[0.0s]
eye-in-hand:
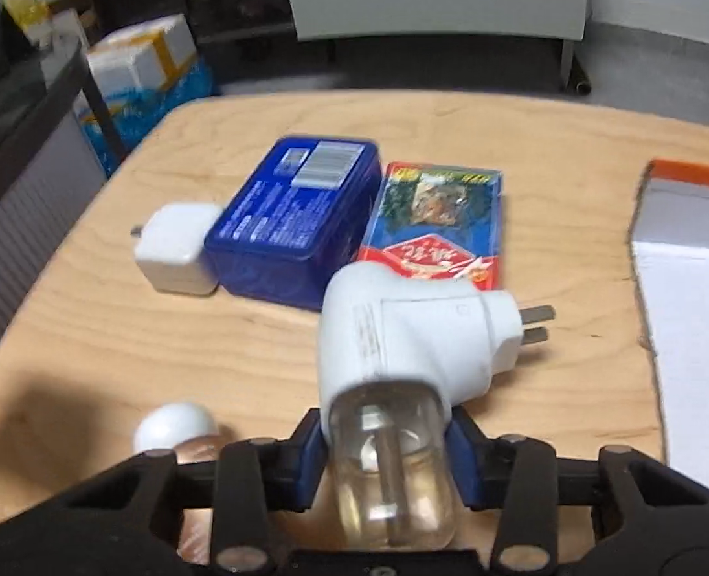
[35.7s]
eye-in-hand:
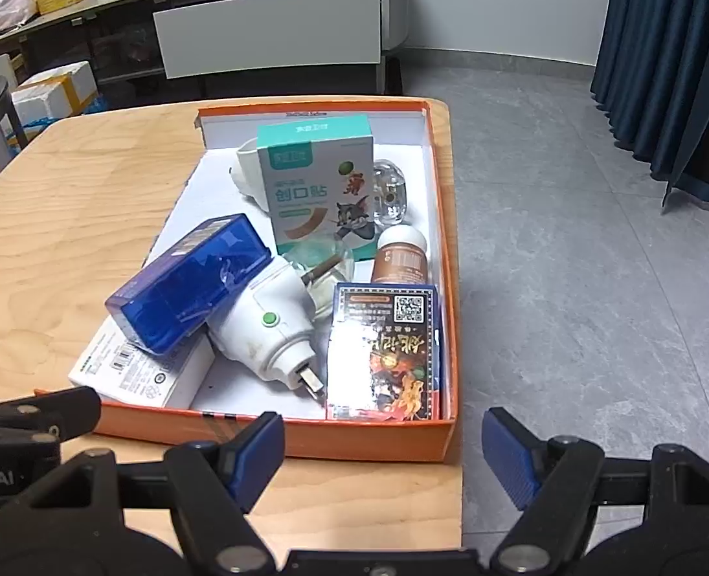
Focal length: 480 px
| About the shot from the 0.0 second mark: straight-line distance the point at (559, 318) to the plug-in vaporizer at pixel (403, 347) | 10.2 cm |
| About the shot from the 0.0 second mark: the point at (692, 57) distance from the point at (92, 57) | 171.2 cm |
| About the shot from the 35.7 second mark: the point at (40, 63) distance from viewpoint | 126.7 cm |
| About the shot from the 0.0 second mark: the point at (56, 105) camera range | 35.5 cm |
